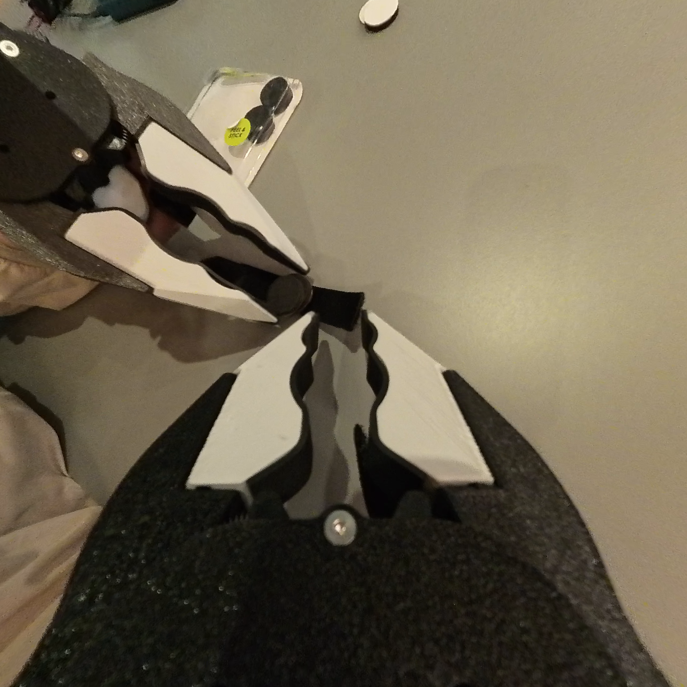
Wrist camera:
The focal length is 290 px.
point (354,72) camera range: 0.217 m
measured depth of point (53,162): 0.125 m
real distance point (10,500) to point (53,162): 0.218 m
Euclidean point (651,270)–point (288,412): 0.170 m
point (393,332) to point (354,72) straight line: 0.225 m
